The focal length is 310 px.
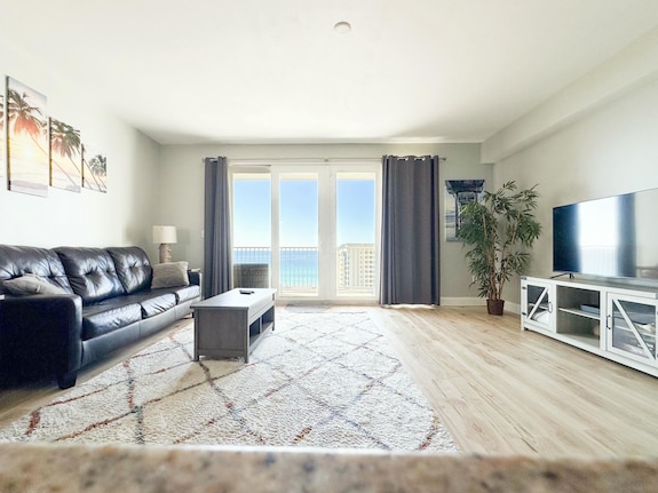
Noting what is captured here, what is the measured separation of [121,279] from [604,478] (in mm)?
3879

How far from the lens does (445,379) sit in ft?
7.05

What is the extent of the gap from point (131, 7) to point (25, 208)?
1904 millimetres

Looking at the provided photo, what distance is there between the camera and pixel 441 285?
4880 mm

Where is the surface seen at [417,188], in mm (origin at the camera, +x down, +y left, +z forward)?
(-907, -1361, 4840)

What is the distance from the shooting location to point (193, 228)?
4.86m

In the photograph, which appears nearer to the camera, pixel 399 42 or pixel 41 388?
pixel 41 388

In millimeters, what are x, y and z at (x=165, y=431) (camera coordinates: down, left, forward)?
(914, 809, 1467)

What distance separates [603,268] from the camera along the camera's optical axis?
2778mm

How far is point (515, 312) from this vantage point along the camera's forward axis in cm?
437

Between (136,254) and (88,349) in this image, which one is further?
(136,254)

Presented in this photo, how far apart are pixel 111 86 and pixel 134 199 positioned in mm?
1550

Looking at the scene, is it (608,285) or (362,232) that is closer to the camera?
(608,285)

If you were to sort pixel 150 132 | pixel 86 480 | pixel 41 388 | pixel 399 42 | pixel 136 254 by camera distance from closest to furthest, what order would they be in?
pixel 86 480 < pixel 41 388 < pixel 399 42 < pixel 136 254 < pixel 150 132

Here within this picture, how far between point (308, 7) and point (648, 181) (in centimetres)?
310

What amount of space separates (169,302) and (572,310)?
3866 mm

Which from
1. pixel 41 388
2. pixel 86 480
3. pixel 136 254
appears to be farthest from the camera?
pixel 136 254

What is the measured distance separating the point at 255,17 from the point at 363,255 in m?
3.82

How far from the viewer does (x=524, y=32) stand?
8.11 feet

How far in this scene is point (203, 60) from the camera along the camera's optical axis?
2.74 m

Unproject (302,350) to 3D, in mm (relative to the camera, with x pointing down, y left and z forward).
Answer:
(908, 236, 2645)

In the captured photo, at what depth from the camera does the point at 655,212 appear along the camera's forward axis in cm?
241

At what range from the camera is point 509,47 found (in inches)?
104
